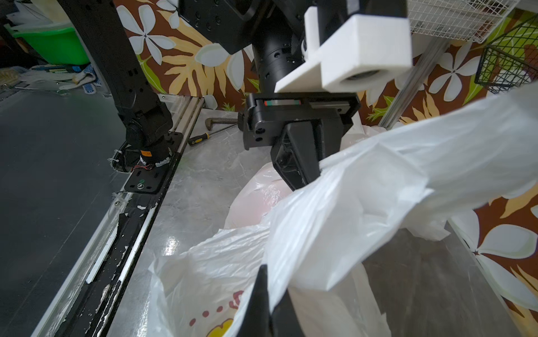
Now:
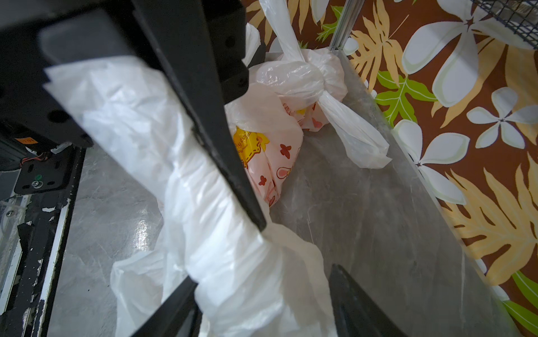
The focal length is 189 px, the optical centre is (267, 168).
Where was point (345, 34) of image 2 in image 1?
[395, 118]
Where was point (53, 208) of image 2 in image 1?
[144, 207]
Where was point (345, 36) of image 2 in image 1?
[394, 119]
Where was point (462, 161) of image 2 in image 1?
[530, 258]
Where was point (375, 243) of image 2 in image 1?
[429, 326]
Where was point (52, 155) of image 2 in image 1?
[155, 167]
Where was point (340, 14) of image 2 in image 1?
[391, 102]
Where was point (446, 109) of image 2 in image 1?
[506, 201]
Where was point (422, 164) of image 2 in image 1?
[480, 253]
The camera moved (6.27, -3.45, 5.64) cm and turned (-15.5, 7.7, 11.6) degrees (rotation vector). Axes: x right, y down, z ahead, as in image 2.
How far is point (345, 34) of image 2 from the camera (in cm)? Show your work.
Match in image 1: (395, 118)
Lens distortion: small, but non-square pixels can throw off triangulation
Depth ≈ 64.4 cm
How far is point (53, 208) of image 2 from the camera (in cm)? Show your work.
Match in image 1: (144, 207)
Lens distortion: small
Corrected for the turn = (144, 207) rotated by (15.5, -7.7, -11.6) degrees = (116, 185)
Parallax in x = 116 - 53 = 63 px
Pixels from centre = 116 - 267 = -151 px
Depth = (focal length * move right - pixels from centre * move ahead) / parallax = (189 * 6.27 - (-151) * 5.64) / 63 = (1185.03 - (-851.64)) / 63 = 2036.67 / 63 = 32.3 cm
